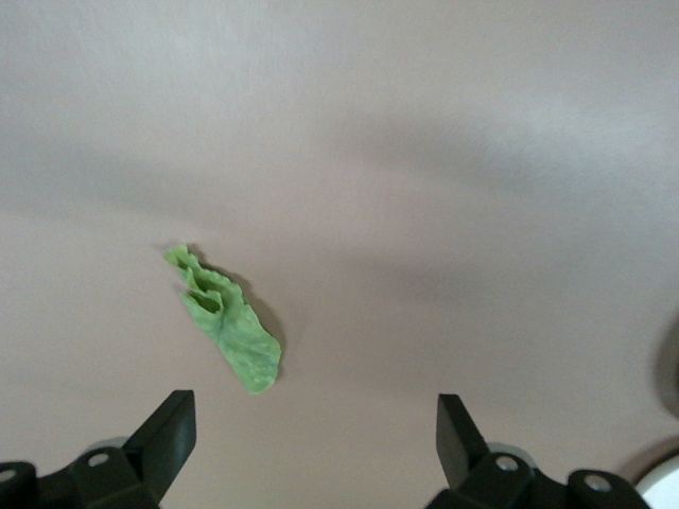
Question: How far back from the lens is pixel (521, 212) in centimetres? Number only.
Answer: 33.9

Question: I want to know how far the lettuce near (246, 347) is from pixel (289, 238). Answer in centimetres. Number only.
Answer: 11.2

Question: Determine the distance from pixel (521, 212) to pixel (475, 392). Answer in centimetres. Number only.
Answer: 18.5

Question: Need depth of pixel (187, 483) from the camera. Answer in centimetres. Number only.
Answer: 44.5

